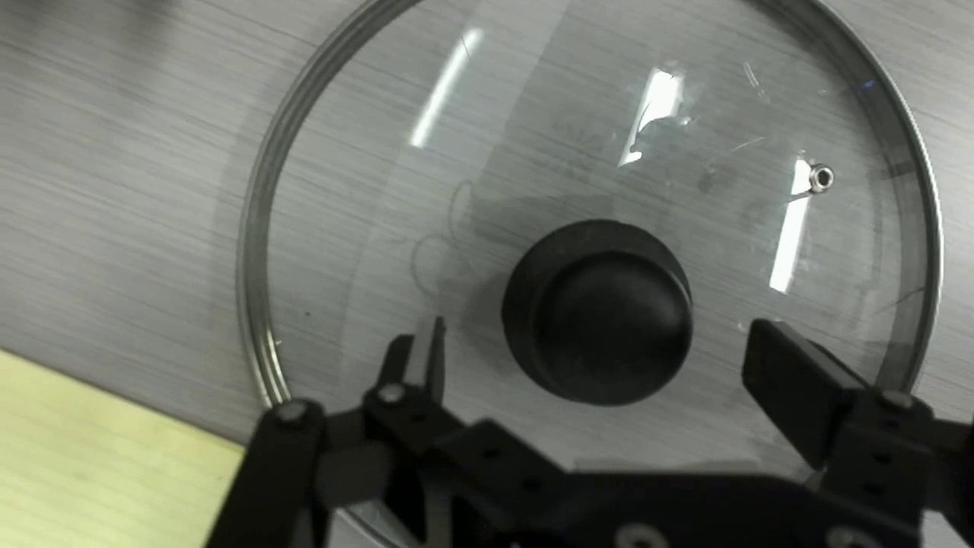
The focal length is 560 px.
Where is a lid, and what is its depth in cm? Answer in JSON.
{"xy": [691, 124], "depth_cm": 20.3}
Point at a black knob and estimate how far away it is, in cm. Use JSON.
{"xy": [596, 313], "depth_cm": 15.9}
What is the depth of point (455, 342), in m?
0.218
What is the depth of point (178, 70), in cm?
20.5
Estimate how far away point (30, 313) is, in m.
0.220
